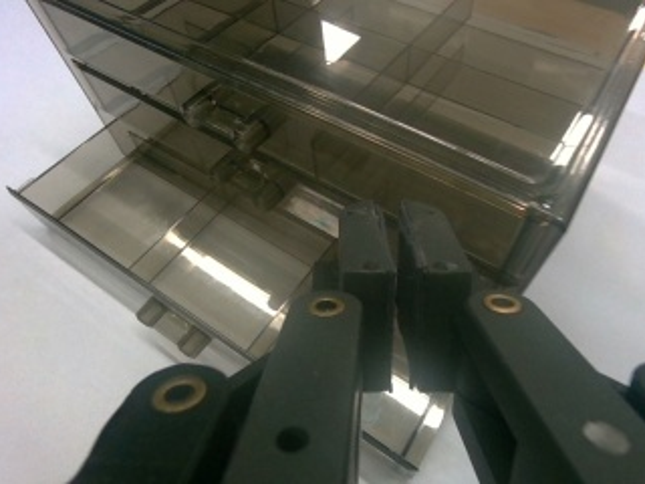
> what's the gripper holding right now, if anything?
Nothing that I can see, there's just a narrow empty gap between the fingertips.
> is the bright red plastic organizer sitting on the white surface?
it's smoky grey-brown, not red
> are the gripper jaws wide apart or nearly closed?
nearly closed
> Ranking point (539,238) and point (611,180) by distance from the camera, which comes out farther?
point (611,180)
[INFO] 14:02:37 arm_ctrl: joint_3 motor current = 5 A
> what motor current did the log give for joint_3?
The log shows joint_3 motor current at 5 A.
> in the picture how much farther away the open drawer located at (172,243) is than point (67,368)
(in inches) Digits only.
1.2
